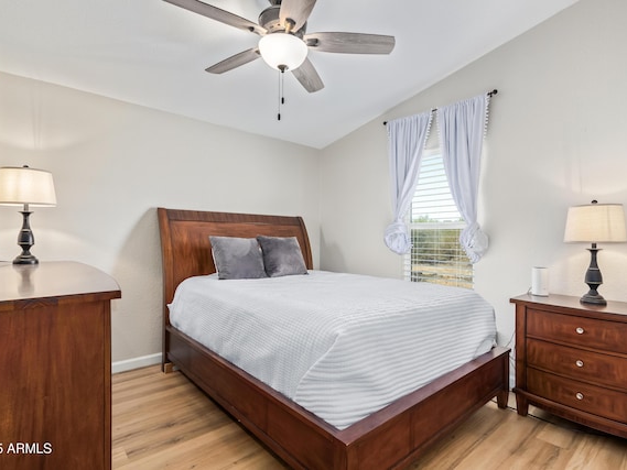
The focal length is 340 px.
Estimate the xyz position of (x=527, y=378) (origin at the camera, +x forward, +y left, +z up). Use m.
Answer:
(2.24, -1.44, -0.96)

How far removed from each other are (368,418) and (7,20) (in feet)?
9.83

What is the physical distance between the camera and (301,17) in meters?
1.73

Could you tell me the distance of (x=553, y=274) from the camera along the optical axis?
251 centimetres

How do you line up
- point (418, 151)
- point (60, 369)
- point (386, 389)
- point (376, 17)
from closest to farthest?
point (60, 369), point (386, 389), point (376, 17), point (418, 151)

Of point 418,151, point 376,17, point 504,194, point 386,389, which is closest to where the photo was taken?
point 386,389

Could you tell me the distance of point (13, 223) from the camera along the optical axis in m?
2.59

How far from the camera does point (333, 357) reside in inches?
56.5

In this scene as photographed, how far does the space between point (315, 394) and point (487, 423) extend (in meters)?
1.42

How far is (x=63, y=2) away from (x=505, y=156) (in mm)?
3198

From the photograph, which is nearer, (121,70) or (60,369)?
(60,369)

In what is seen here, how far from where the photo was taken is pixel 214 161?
3.59 metres

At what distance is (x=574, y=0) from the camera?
241cm

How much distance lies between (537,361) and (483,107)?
6.63 feet

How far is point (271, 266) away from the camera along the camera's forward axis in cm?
325

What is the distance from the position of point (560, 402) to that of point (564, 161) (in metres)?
1.67

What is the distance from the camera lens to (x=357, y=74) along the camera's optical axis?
117 inches

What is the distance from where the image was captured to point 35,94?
2.68 metres

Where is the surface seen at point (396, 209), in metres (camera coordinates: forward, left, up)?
(3.45, -0.85, 0.26)

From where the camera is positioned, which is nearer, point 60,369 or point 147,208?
point 60,369

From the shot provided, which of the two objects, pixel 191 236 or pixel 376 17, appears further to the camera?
pixel 191 236

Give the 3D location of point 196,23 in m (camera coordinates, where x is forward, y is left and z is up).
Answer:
(2.24, 0.75, 1.37)

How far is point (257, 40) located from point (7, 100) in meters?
1.88
